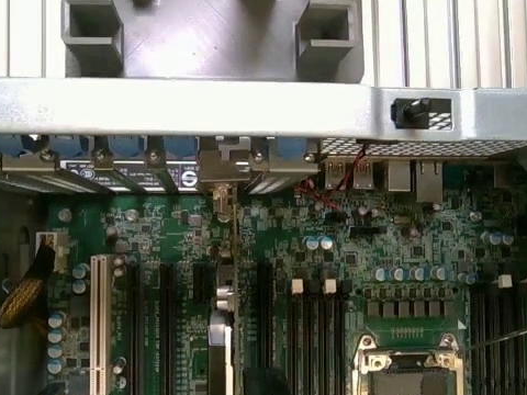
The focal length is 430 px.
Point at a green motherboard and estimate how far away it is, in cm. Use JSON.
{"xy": [378, 274], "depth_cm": 28.0}
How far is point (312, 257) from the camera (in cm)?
28.3
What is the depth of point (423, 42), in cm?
31.6
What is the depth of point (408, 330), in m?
0.284
